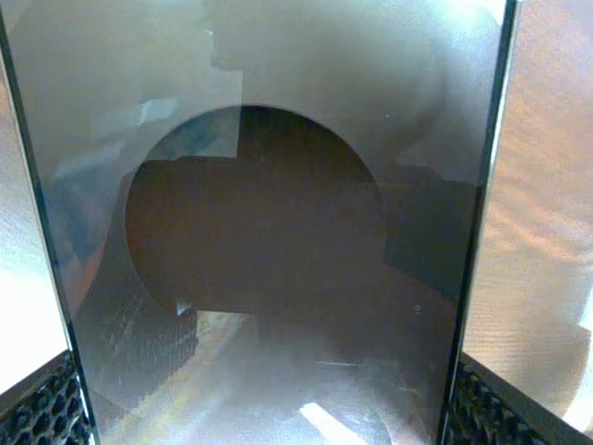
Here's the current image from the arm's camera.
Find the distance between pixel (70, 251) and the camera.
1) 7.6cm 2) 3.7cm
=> 1
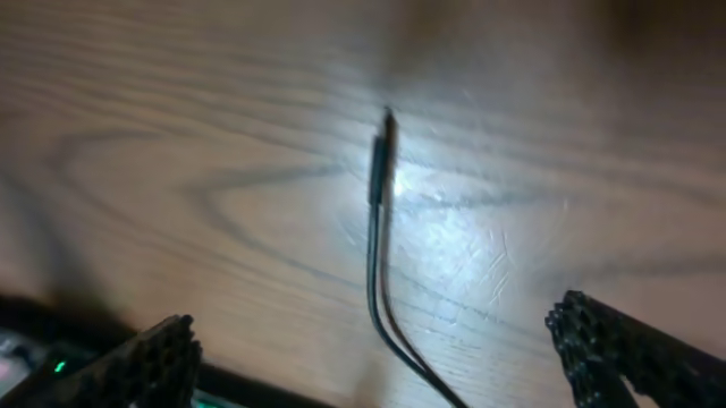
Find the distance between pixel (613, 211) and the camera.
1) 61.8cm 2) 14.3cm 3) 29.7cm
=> 2
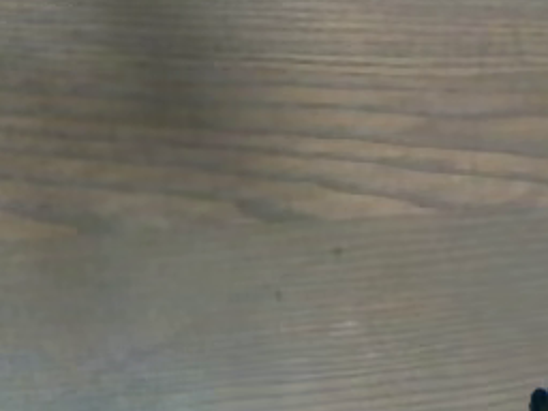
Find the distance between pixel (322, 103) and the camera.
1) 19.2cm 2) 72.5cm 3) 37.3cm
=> 3
